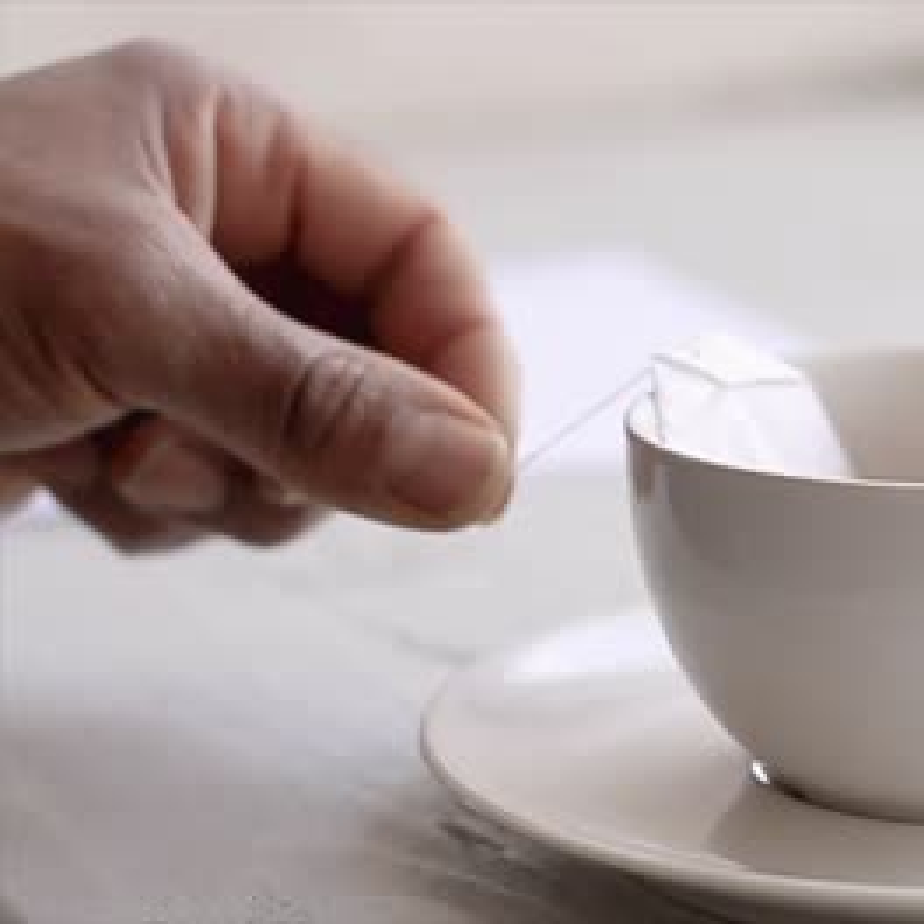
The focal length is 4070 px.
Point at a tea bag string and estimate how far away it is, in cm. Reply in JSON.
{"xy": [579, 421], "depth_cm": 72.7}
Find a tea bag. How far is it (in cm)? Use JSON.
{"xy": [743, 411], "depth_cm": 60.4}
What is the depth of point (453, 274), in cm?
79.6
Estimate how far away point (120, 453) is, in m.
0.774
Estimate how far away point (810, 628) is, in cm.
55.1
